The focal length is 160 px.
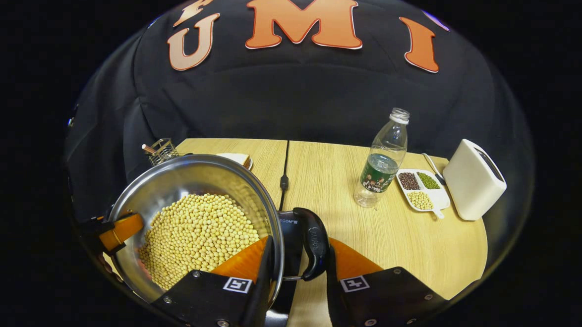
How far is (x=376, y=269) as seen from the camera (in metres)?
0.065

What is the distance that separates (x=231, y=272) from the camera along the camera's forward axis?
6.9cm

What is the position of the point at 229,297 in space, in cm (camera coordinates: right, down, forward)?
(-2.7, 6.4, 4.3)

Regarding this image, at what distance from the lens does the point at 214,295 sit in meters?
0.042

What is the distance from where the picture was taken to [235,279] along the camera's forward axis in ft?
0.189

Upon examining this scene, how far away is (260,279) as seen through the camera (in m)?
0.066

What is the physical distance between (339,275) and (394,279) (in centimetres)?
3.1

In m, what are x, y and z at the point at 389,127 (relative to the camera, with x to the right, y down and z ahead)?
(0.148, -0.067, 0.212)

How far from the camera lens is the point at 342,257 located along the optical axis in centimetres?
8.5

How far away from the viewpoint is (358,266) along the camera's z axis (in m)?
0.072

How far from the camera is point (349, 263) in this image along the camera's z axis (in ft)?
0.252

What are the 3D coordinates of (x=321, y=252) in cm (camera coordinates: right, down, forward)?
(2.3, 7.3, 10.0)

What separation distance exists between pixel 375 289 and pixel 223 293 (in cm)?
6.9

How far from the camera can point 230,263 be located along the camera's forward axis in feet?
0.258
